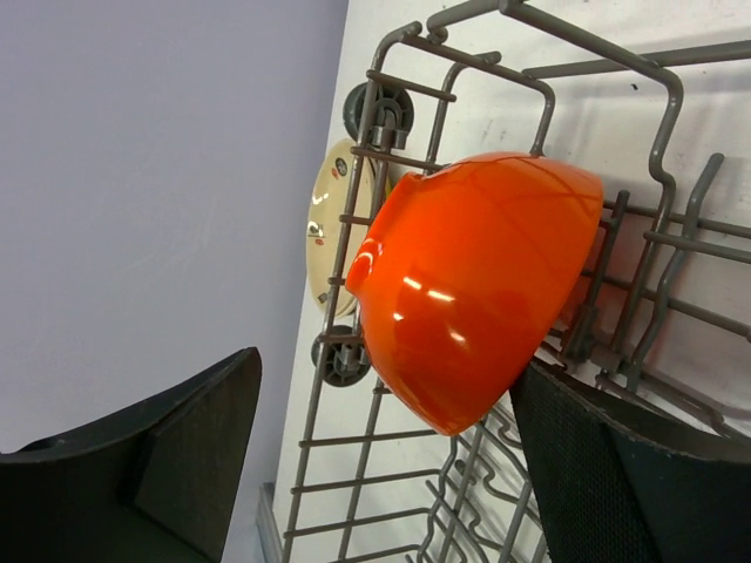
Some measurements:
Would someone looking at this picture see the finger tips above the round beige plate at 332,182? No.
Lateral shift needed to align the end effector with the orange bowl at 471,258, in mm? For the orange bowl at 471,258: 23 millimeters to the right.
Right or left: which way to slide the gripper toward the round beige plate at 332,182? I'm going with left.
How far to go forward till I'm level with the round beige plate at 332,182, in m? 0.276 meters or so.
